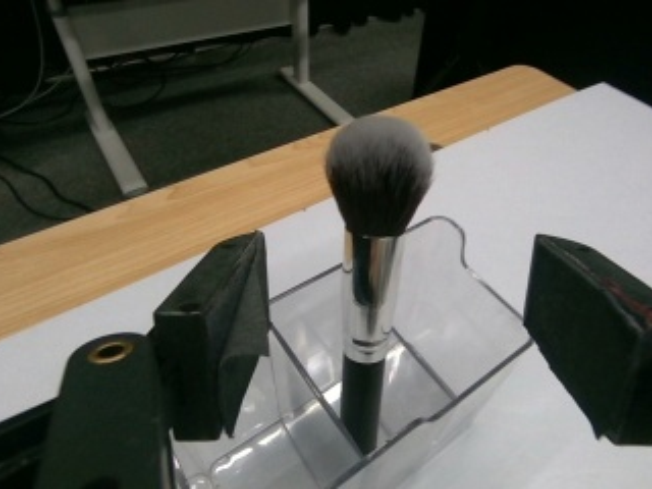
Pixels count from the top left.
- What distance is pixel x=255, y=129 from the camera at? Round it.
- 157 centimeters
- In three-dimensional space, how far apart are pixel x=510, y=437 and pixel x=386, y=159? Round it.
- 17 centimeters
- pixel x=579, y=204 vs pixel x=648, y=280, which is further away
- pixel x=579, y=204
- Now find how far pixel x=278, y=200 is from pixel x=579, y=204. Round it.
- 24 centimeters
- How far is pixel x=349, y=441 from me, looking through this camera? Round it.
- 13 centimeters
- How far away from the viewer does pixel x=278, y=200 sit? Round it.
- 37 centimeters
